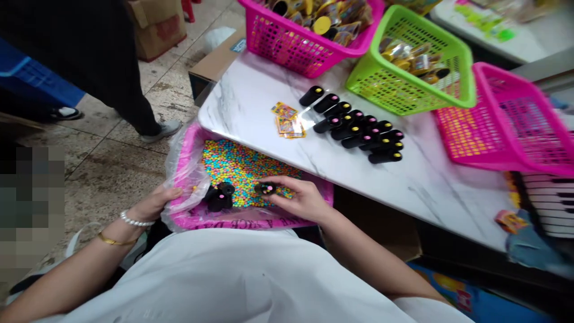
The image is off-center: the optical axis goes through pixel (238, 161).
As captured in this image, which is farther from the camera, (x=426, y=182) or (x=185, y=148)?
(x=426, y=182)

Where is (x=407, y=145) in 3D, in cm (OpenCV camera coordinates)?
(41.5, -5.3, 34.4)

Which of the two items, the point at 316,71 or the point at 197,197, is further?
the point at 316,71

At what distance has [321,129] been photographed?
293mm

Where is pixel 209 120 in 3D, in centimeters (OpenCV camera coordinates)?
(-5.4, -9.9, 25.2)

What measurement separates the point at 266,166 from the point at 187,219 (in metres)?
0.24

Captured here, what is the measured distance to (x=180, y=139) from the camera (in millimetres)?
247

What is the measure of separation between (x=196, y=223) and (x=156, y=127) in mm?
754

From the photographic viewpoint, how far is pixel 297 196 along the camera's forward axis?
9.71 inches

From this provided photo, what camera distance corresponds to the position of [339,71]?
1.184ft

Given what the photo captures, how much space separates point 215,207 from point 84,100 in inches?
49.60

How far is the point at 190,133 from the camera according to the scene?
0.830 ft

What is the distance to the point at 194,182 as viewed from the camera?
0.812ft

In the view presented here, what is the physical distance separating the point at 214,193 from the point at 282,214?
0.526ft

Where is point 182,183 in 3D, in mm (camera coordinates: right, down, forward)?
(-100, 51, 245)

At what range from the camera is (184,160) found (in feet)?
0.81

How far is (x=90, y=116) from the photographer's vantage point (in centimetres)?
86.5

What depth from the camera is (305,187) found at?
237 millimetres

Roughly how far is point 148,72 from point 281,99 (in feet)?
3.95

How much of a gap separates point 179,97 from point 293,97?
1007 millimetres
